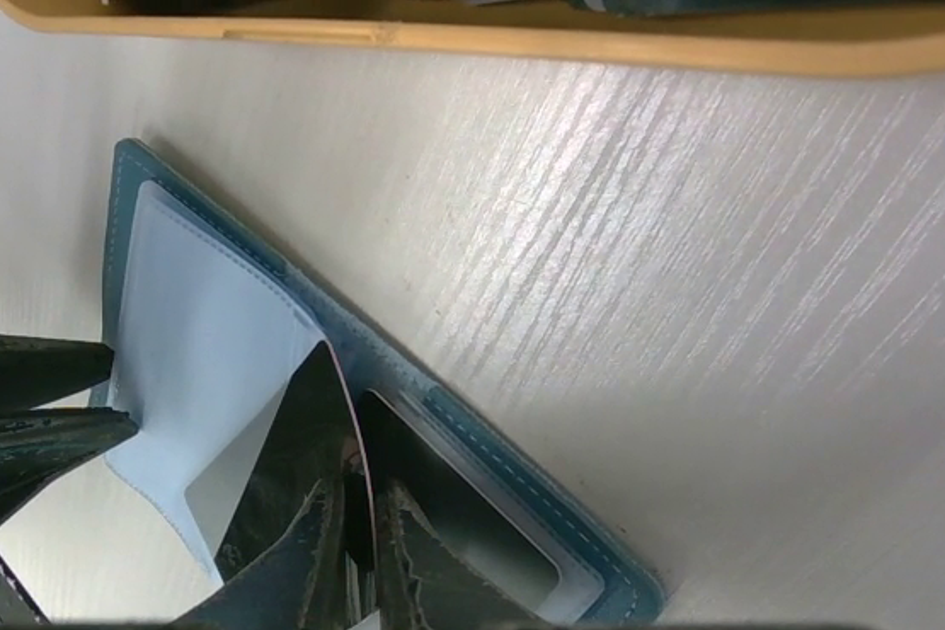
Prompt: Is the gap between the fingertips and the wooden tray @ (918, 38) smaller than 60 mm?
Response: no

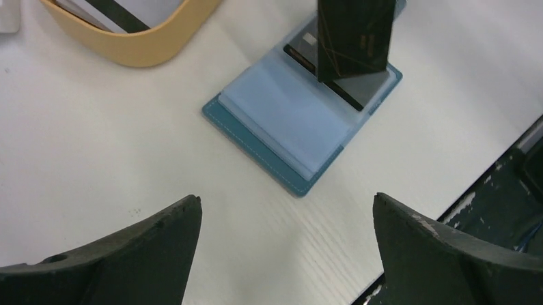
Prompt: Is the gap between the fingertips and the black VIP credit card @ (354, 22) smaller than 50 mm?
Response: no

